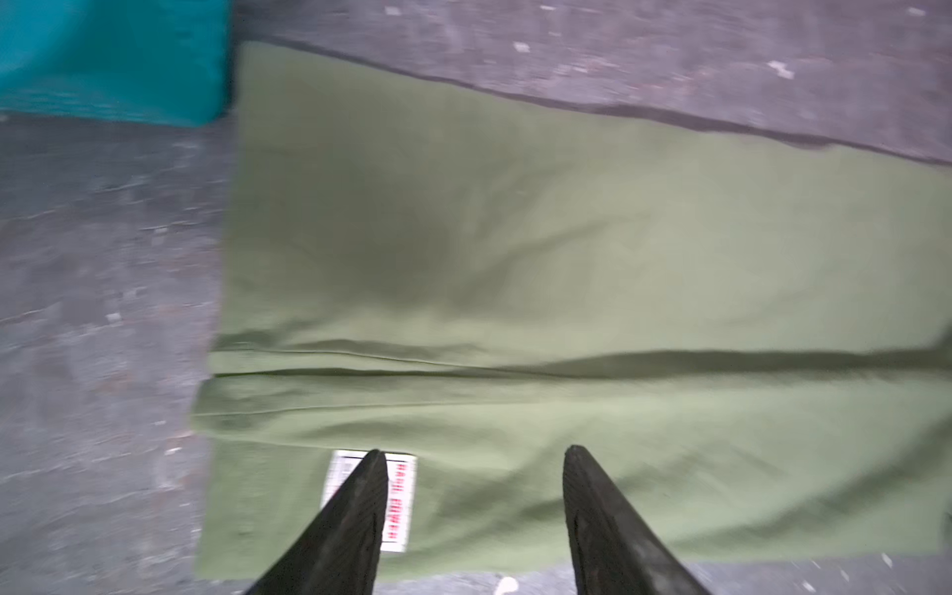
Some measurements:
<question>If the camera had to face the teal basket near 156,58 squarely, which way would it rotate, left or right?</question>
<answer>left</answer>
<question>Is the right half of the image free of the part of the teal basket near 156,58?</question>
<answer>yes</answer>
